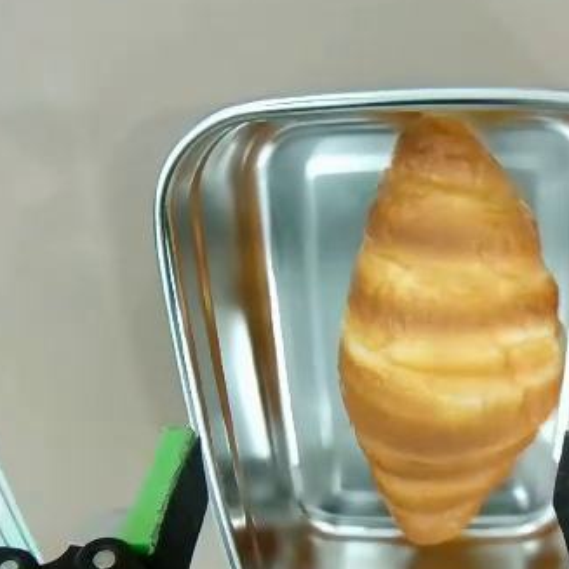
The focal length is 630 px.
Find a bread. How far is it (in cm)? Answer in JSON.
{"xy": [449, 340], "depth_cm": 16.3}
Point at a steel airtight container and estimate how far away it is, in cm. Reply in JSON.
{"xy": [227, 357], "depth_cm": 18.3}
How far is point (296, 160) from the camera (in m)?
0.189
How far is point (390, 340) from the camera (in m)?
0.167
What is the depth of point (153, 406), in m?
0.236
